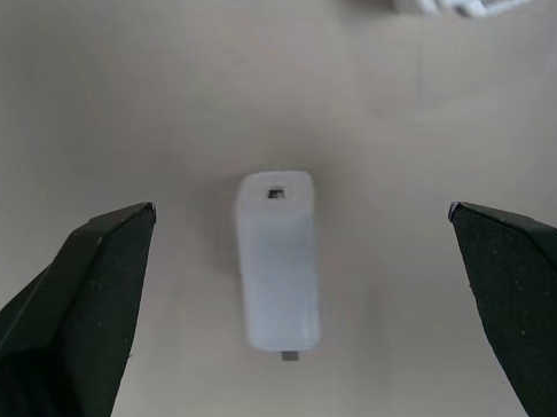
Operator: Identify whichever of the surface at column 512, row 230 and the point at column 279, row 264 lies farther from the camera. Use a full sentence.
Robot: Of the surface at column 512, row 230 and the point at column 279, row 264, the more remote from the camera is the point at column 279, row 264.
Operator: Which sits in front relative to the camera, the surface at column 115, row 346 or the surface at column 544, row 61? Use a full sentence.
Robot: Weighing the surface at column 115, row 346 against the surface at column 544, row 61 for camera distance, the nearer is the surface at column 115, row 346.
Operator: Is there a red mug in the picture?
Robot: No, there is no red mug in view.
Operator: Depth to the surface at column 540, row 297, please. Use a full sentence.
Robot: Along the camera's viewing axis, the surface at column 540, row 297 is 7.5 cm out.
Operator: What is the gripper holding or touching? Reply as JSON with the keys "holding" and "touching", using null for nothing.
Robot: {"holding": null, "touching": null}
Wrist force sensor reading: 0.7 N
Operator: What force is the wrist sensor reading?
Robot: The wrist force sensor reads 0.7 N.
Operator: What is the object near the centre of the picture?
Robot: A white, rounded rectangular plastic device
